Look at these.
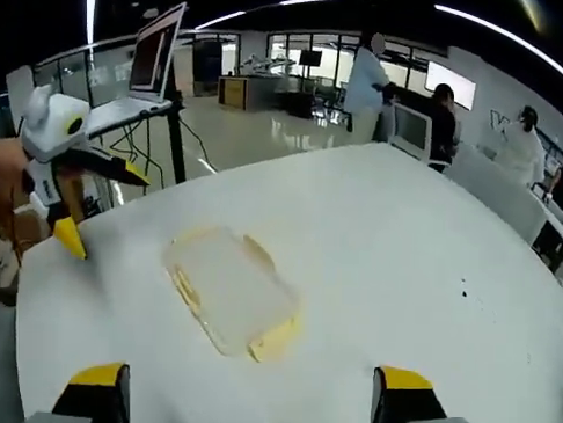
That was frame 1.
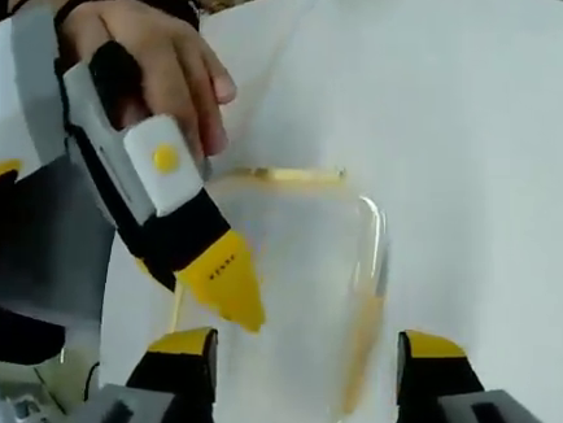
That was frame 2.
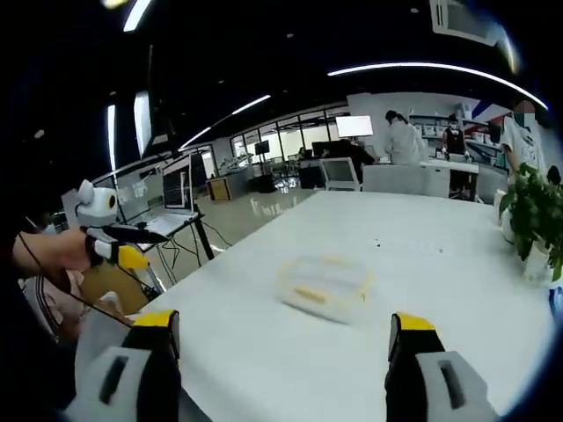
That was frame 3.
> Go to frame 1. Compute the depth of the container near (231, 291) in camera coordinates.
~261 mm
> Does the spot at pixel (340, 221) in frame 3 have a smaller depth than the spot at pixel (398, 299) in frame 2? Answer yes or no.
no
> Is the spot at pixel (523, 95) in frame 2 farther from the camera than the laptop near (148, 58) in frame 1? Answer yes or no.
no
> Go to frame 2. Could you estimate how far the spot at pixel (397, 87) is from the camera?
~225 mm
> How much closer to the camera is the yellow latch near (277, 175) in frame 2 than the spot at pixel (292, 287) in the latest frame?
187 mm
